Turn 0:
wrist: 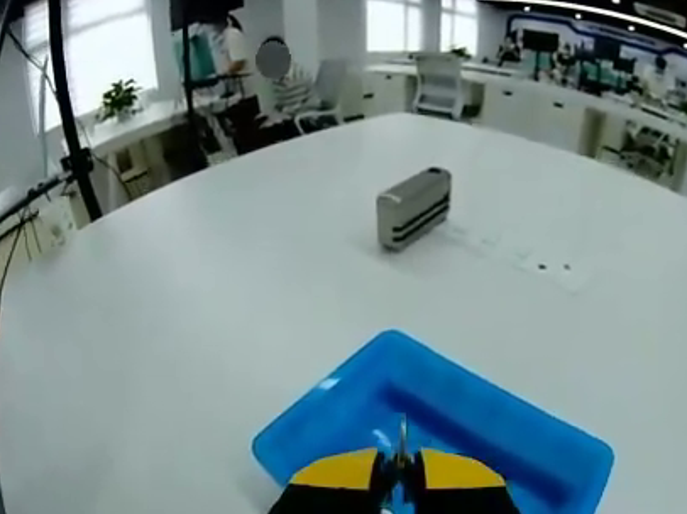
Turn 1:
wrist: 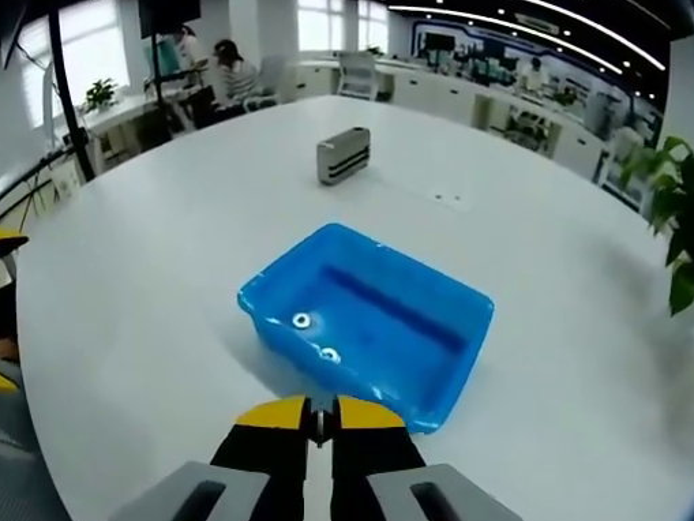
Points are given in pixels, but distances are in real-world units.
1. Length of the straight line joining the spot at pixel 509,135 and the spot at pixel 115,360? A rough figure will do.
4.6 meters
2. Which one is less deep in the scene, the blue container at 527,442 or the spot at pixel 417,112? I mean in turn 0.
The blue container at 527,442
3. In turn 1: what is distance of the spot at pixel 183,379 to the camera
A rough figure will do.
0.2 meters
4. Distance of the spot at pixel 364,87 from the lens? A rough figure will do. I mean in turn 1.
2.5 meters
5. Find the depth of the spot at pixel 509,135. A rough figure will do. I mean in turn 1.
3.5 meters
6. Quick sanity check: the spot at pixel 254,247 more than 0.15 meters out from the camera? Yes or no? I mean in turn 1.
Yes
